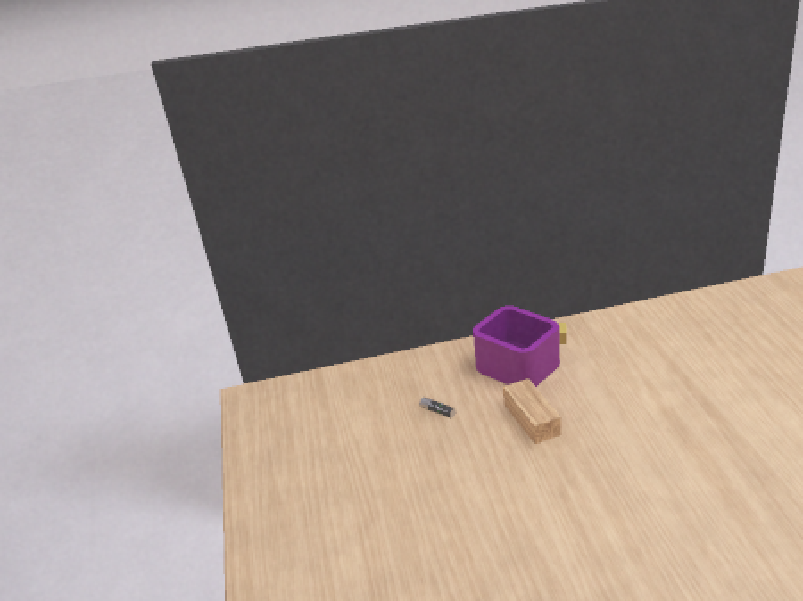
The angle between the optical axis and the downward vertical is 59°.
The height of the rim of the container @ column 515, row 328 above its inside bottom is 5.5 cm.
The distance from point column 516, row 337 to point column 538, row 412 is 19.4 cm.
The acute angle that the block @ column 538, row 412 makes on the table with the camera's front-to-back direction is 15°.
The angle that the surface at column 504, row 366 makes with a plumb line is 0°.
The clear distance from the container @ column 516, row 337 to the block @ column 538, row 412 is 1.5 cm.
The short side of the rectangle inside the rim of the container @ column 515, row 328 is 7.1 cm.
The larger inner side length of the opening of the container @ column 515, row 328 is 8.4 cm.
